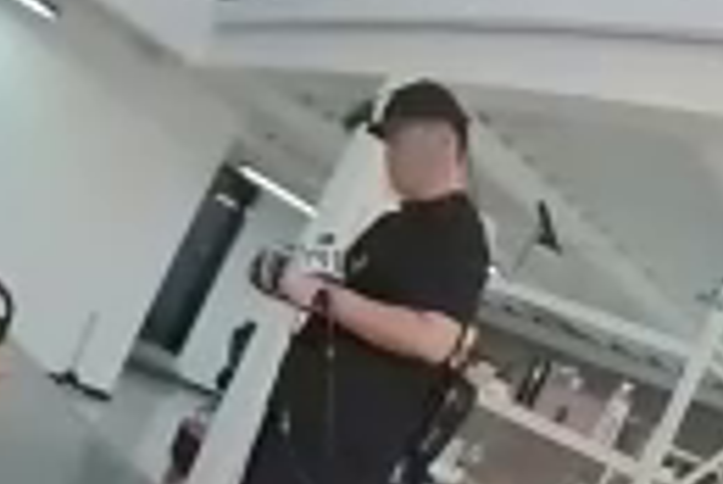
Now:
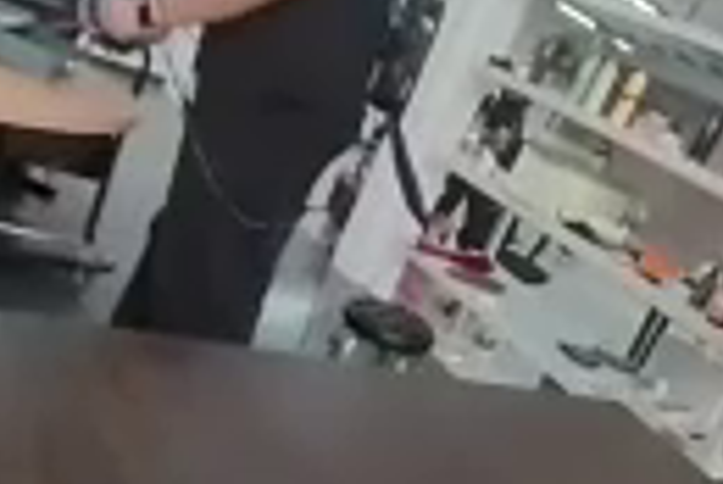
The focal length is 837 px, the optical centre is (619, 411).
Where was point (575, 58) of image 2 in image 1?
hidden
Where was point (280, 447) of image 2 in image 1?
out of view
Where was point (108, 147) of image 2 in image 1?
out of view
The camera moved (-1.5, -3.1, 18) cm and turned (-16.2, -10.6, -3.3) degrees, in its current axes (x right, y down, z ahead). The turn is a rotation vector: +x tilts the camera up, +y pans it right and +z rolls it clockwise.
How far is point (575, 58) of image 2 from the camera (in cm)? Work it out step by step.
Match in image 1: hidden, so can't triangulate
Depth by eye ≈ 328.0 cm
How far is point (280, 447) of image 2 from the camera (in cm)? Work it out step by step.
Match in image 1: out of view, so can't triangulate
Depth by eye ≈ 62.5 cm
